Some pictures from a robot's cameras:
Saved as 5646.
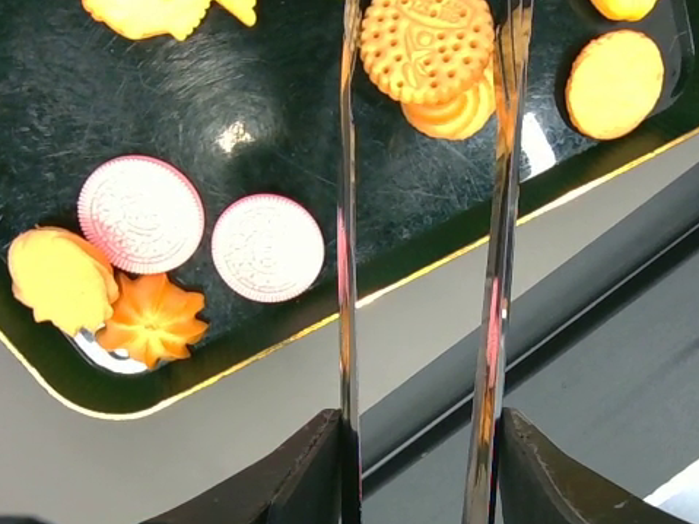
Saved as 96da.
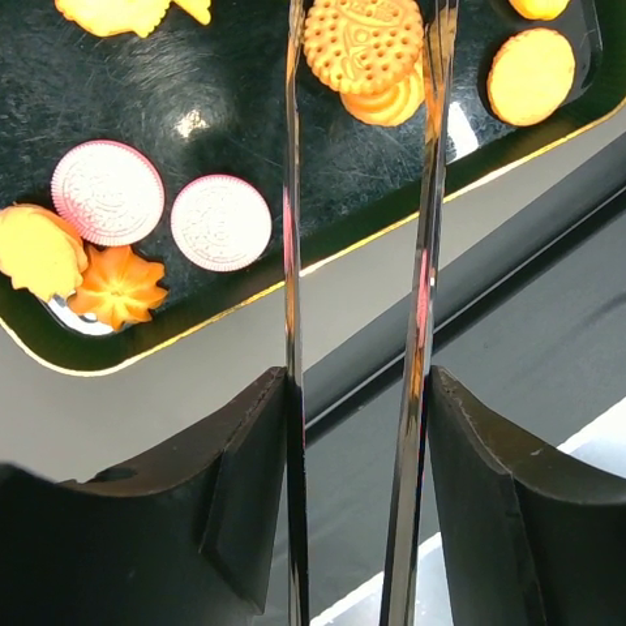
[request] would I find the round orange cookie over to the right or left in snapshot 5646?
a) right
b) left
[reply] a)
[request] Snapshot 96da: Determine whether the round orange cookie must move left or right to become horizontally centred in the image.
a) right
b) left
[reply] b)
